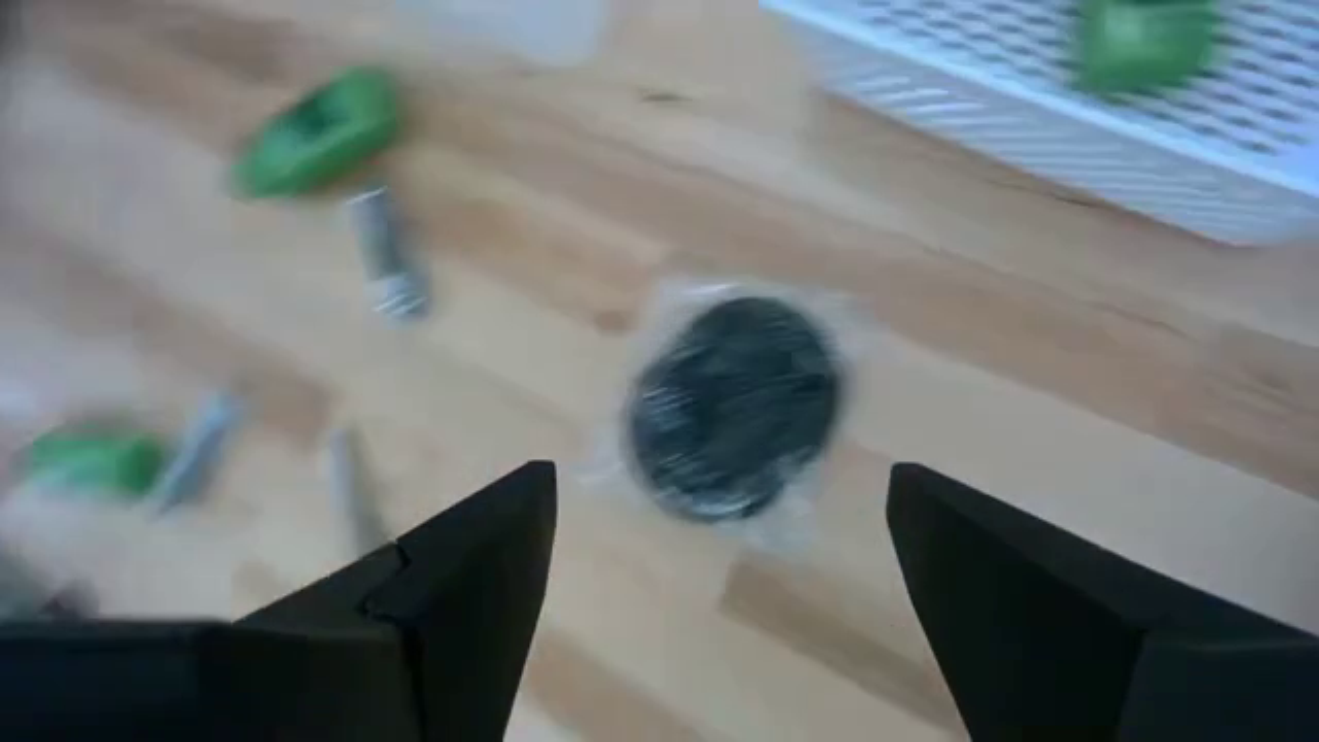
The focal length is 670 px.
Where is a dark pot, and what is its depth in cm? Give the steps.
Position in the image: (734, 405)
Edge pixels: (654, 492), (815, 324)
Apparent size = √((815 - 654)² + (492 - 324)²) = 233 px
True size ≈ 9.9 cm
Depth = focal length × true size / apparent size = 670 × 9.9 / 233 = 28.5 cm
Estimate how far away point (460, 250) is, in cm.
32.7
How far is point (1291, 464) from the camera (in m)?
0.211
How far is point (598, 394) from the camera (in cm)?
30.1
